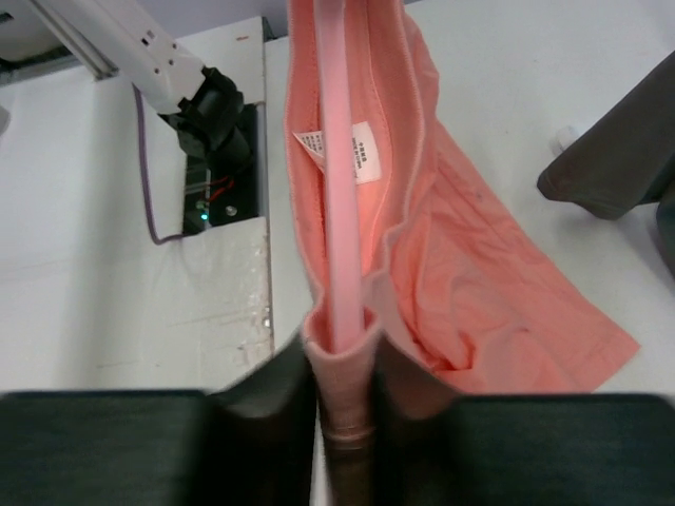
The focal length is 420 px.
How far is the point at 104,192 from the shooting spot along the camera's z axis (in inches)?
24.90

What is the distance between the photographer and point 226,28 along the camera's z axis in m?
0.714

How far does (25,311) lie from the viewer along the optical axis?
58.0cm

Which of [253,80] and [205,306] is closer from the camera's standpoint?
[205,306]

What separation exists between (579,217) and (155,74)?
0.482m

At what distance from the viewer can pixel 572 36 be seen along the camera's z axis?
568 mm

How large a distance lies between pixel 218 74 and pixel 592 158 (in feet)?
1.303

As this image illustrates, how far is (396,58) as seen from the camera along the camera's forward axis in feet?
0.494

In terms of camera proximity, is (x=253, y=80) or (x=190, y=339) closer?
(x=190, y=339)

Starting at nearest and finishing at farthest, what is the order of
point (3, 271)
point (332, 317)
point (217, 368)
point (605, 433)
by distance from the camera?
point (605, 433) → point (332, 317) → point (217, 368) → point (3, 271)

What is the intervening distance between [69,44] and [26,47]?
275 millimetres

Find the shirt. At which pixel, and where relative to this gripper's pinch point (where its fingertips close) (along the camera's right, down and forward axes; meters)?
(464,265), offset (0.129, -0.012, 0.298)

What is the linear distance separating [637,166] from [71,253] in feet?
2.300

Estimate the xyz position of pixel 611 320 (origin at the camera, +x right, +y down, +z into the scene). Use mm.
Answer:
(271, 63, 420)

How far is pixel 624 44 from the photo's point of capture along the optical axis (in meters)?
0.544

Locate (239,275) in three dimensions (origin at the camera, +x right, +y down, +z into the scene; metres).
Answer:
(-0.135, 0.020, 0.528)

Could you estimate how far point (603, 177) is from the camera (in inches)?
14.59

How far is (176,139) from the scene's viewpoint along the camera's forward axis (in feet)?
2.110
